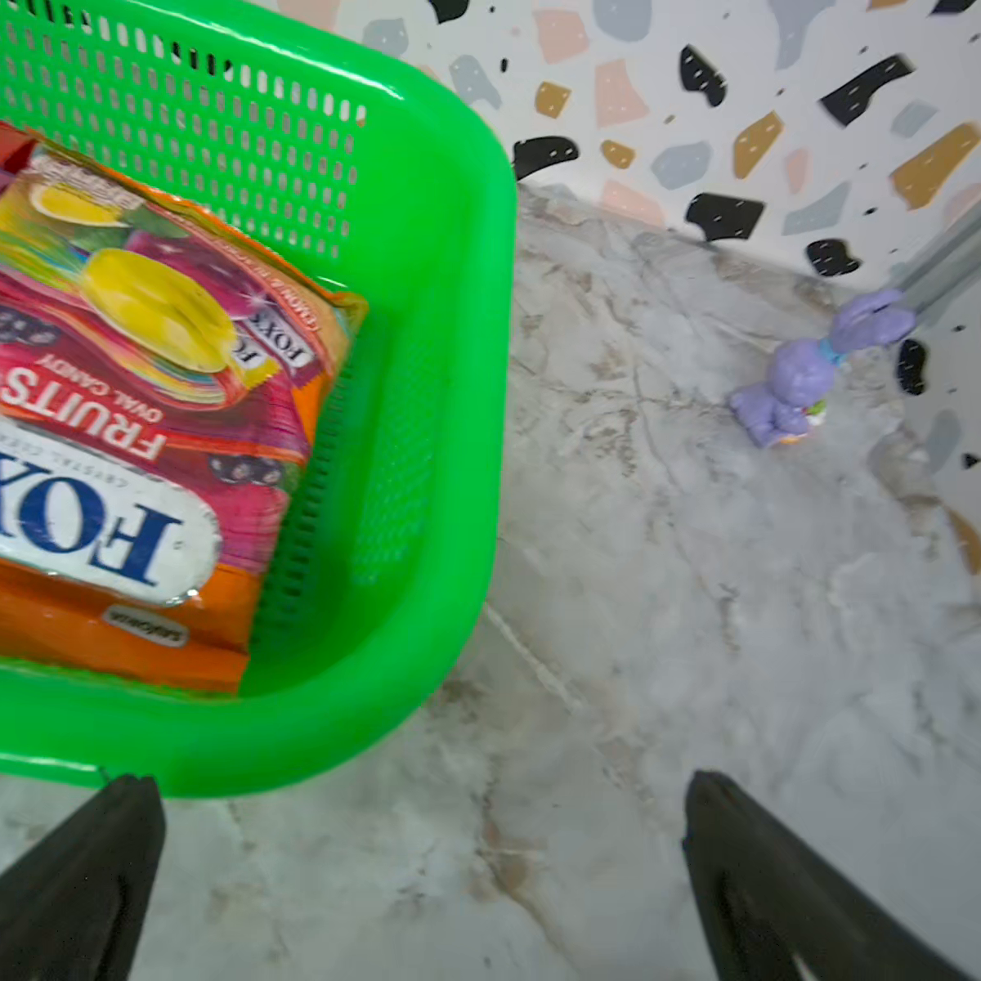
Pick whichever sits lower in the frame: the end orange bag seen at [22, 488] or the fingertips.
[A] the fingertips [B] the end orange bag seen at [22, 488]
[A]
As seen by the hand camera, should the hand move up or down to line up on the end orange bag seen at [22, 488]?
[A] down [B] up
[B]
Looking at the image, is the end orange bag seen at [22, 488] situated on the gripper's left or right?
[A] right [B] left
[B]
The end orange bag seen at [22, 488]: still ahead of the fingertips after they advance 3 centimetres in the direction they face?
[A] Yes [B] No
[A]
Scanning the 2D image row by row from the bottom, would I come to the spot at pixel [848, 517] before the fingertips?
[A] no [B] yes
[A]
